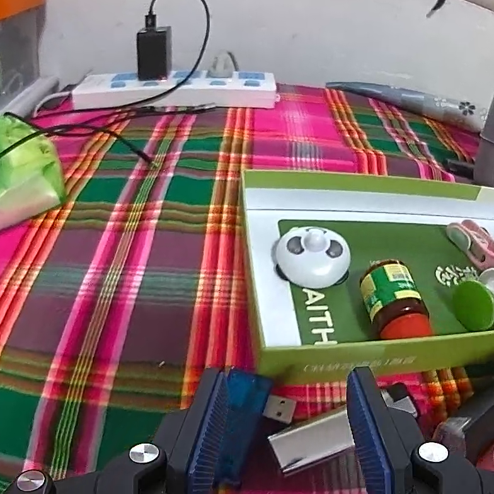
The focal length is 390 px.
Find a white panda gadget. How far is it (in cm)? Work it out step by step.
Location: (312, 257)
Opposite edges: (273, 258), (350, 258)
Apparent size = 350 - 273 = 77 px
Real size ~ 4.7 cm
Distance = focal length * real size / apparent size = 390 * 4.7 / 77 = 23.8 cm
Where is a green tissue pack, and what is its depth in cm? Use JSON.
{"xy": [1, 174], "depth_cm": 22.2}
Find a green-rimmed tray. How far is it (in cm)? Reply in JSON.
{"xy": [367, 184], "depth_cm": 28.0}
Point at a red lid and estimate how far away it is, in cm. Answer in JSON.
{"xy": [407, 327], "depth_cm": 19.1}
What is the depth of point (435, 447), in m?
0.077
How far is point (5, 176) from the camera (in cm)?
22.3
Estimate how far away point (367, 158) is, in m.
0.355
